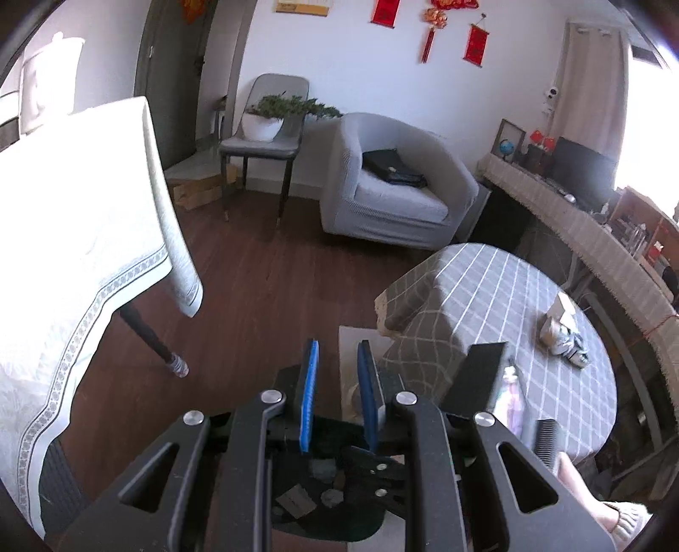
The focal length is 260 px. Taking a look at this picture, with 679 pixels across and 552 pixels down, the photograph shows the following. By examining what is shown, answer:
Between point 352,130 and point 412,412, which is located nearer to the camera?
point 412,412

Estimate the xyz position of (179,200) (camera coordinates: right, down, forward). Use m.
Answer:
(-0.981, -0.503, 1.345)

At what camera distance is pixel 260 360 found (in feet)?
2.518

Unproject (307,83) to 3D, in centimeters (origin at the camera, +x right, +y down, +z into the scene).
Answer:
(-17.7, -115.8, 119.4)

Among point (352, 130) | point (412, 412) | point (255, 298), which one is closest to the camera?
point (412, 412)

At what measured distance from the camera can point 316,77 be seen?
1.207 meters

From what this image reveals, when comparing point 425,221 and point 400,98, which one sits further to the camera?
point 400,98

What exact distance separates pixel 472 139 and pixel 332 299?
57.83 inches

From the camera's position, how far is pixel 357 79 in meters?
1.218

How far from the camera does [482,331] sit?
30.4cm

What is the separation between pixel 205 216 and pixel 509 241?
6.638 feet

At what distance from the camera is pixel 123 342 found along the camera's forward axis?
653mm

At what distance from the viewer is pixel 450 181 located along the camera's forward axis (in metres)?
1.165

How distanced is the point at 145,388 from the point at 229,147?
42.22 inches

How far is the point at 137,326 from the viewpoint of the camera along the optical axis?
44.5cm

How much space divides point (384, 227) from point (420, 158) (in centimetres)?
53.7

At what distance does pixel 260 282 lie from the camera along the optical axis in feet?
3.362

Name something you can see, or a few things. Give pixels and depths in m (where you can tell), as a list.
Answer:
- white-clothed table (76, 237)
- grey armchair (394, 187): 1.187 m
- checked table (509, 297): 0.386 m
- dark leg (144, 331): 0.467 m
- plant (267, 136): 1.161 m
